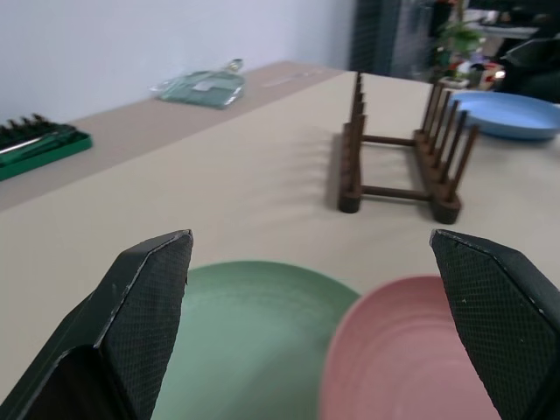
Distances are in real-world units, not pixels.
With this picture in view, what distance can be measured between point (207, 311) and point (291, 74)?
2.395ft

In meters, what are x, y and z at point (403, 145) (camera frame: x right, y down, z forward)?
(0.172, -0.095, 0.477)

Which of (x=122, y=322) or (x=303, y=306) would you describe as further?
(x=303, y=306)

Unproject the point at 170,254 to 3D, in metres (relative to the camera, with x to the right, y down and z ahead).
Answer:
(-0.026, 0.010, 0.084)

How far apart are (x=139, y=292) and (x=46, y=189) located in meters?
0.381

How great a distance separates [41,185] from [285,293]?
1.026 feet

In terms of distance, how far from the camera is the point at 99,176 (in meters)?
0.397

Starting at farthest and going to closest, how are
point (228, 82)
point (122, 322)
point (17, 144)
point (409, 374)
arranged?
1. point (228, 82)
2. point (17, 144)
3. point (409, 374)
4. point (122, 322)

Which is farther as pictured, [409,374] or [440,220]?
[440,220]

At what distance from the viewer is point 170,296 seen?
3.24 inches

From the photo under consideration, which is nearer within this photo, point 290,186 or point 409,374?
point 409,374

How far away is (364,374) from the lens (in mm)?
176

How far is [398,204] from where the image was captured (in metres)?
0.355

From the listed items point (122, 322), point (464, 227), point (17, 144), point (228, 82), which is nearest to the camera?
point (122, 322)

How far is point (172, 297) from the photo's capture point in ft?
0.276

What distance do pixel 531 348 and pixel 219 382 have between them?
16.1cm

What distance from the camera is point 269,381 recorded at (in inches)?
7.44

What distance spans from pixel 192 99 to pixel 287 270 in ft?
1.604

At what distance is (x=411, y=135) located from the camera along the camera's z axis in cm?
51.8

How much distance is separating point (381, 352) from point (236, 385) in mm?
80

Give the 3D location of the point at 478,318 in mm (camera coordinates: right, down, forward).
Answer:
(46, 24, 79)

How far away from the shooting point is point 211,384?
0.186 meters

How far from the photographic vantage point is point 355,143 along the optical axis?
38.6 centimetres
